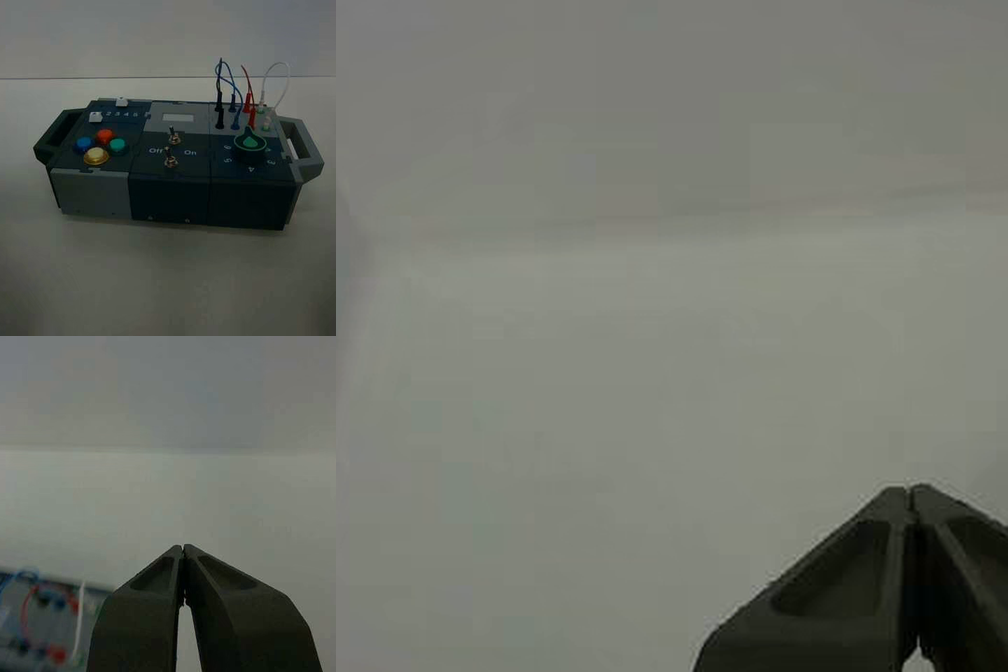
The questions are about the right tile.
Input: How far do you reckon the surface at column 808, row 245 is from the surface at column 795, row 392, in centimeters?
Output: Around 11.2 cm, point to point.
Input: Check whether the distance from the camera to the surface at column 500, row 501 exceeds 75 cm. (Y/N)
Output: N.
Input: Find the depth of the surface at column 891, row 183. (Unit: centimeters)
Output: The camera is 54.9 cm from the surface at column 891, row 183.
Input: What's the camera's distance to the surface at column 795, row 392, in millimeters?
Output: Estimated at 516 mm.
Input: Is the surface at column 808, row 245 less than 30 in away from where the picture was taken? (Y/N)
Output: Y.
